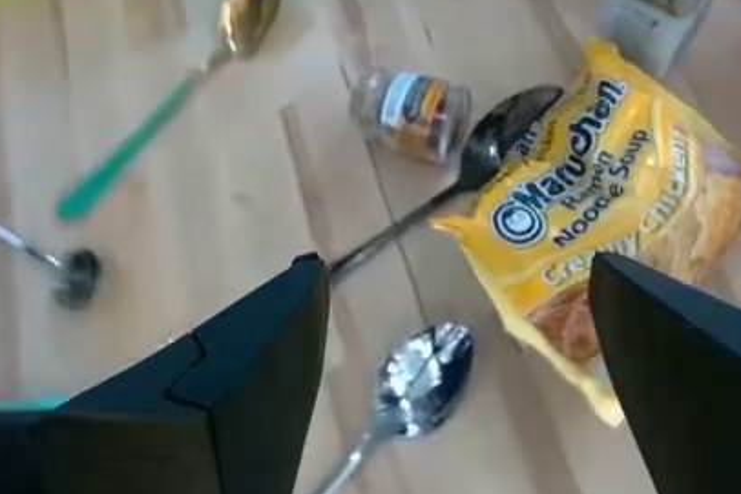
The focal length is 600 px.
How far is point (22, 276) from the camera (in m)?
0.347
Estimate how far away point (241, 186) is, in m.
0.344
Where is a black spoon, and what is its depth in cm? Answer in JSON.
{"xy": [499, 132], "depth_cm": 30.1}
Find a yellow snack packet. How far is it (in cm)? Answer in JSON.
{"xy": [632, 186], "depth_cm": 24.4}
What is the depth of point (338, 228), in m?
0.325
